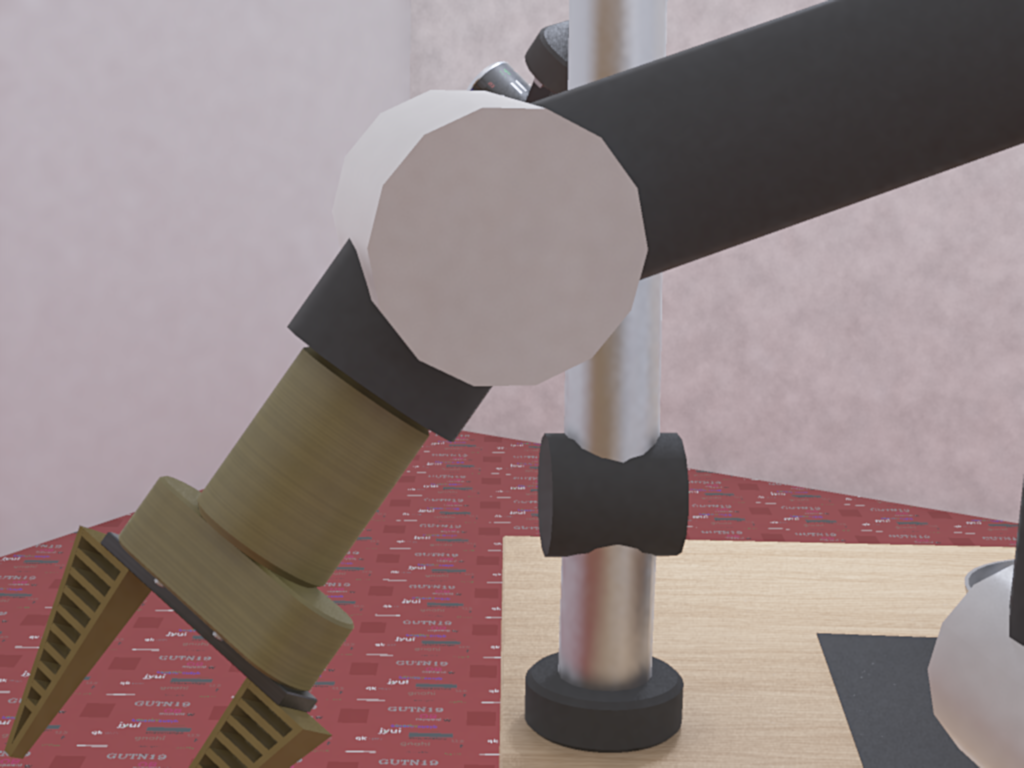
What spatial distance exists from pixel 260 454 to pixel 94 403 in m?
3.089

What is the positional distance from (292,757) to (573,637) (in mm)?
541

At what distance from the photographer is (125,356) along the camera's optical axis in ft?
12.110

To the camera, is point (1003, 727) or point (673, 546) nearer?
point (1003, 727)

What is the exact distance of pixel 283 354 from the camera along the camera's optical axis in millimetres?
4151

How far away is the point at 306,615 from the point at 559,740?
55.6 cm

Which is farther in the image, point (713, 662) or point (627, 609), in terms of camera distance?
point (713, 662)

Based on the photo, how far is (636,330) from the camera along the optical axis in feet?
3.689

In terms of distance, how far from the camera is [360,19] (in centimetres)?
424.1

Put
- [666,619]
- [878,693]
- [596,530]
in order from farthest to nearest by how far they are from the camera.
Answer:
1. [666,619]
2. [878,693]
3. [596,530]

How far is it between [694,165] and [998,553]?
1.050 m

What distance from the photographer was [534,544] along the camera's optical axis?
157.9 centimetres

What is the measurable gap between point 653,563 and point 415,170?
23.94 inches

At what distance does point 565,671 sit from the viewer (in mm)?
1171

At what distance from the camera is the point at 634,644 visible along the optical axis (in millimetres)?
1155

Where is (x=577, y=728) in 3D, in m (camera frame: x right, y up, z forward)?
(0.042, -0.220, 1.143)

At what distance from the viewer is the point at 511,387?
4453 millimetres

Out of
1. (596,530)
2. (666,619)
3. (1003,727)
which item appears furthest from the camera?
(666,619)

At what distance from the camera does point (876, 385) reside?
3.960 metres

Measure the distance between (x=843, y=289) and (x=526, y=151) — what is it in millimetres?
3440

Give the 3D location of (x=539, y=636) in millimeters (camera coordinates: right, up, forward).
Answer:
(21, -191, 1353)

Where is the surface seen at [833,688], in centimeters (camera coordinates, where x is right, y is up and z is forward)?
(22.7, -21.5, 126.4)

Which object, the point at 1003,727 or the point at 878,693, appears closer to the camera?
the point at 1003,727
